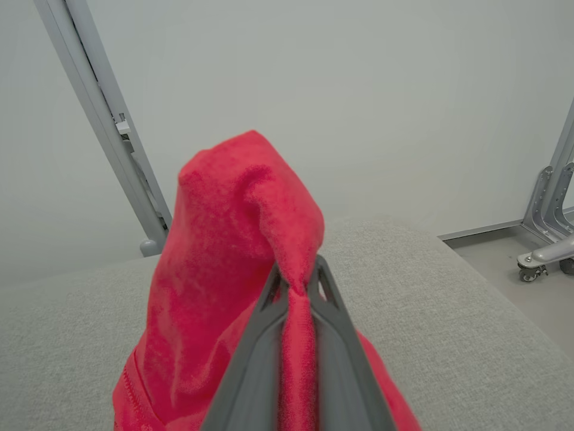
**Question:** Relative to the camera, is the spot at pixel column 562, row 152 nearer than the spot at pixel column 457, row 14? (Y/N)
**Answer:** N.

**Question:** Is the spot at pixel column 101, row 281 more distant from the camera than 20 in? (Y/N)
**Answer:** N.

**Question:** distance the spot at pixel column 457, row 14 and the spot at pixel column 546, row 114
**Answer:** 13.5 in.

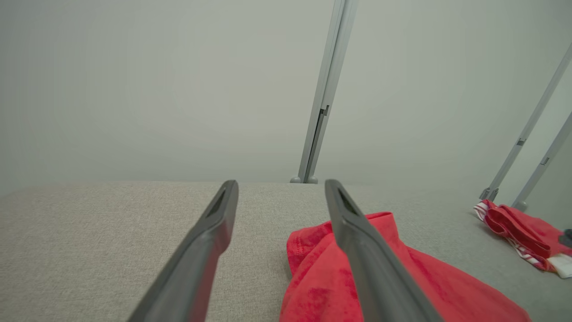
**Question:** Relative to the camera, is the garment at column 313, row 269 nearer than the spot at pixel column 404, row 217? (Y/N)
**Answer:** Y.

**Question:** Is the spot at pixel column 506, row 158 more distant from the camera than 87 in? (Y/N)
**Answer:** N.

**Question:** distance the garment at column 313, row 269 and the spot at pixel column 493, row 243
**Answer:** 14.7 in.

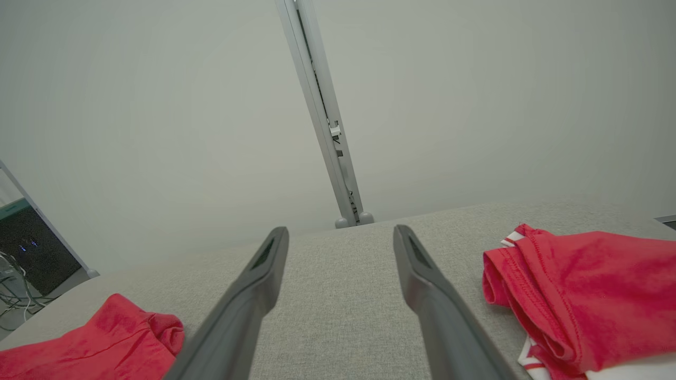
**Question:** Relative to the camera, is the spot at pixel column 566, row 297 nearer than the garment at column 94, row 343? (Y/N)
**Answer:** Y.

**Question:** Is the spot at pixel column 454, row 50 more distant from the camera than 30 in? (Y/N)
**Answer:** N.

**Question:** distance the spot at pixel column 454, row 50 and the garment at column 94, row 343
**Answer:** 28.5 in.

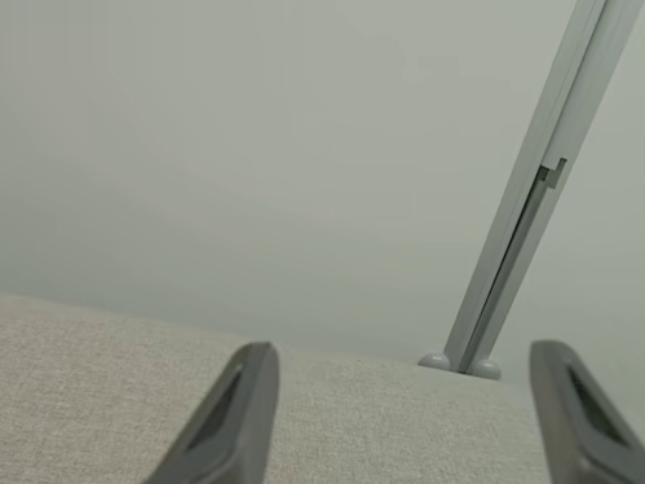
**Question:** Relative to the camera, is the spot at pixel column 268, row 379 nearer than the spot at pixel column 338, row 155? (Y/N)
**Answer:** Y.

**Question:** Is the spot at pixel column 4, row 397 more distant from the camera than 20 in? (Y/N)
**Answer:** N.

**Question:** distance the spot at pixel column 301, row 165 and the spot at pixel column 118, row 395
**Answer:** 14.7 in.

